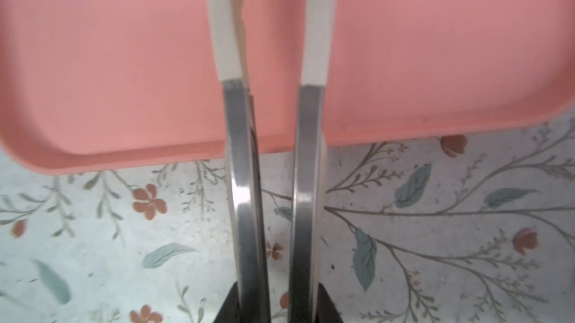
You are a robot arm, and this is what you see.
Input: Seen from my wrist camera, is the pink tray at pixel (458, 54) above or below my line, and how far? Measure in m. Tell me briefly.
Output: Around 0.086 m up, I think.
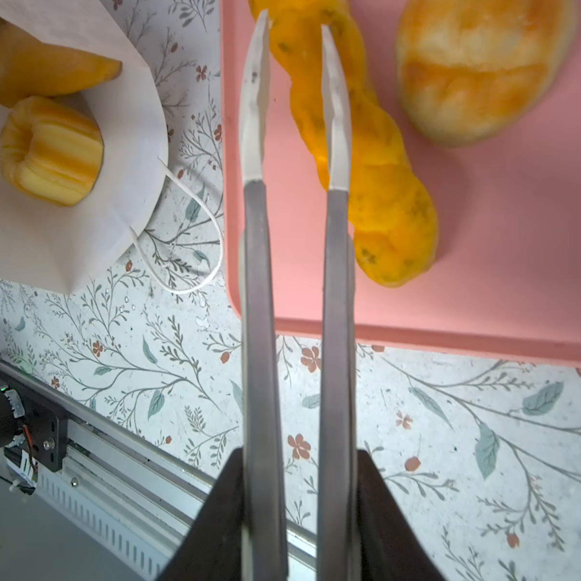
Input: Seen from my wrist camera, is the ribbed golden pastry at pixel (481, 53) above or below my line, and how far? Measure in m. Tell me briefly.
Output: Around 0.107 m up, I think.
